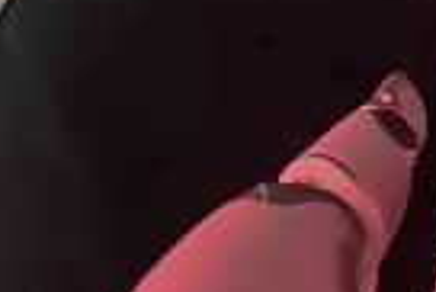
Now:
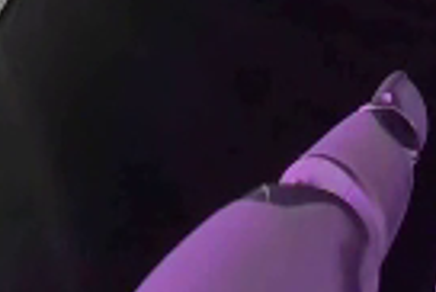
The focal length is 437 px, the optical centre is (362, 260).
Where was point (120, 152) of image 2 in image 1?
[138, 120]
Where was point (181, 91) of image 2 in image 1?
[197, 56]
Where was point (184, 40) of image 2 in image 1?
[198, 6]
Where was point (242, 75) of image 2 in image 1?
[257, 36]
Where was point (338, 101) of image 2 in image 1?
[355, 56]
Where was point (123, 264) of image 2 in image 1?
[145, 229]
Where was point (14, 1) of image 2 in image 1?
out of view
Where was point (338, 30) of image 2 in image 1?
out of view
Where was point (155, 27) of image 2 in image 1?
out of view
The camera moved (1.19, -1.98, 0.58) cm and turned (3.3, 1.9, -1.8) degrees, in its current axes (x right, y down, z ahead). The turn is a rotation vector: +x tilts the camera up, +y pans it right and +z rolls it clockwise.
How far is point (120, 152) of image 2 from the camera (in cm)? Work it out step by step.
Same point in image 1: (138, 120)
Lens distortion: too large to triangulate
Depth by eye ≈ 70.6 cm
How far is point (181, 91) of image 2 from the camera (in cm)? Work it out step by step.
Same point in image 1: (197, 56)
Lens distortion: too large to triangulate
Depth by eye ≈ 71.9 cm
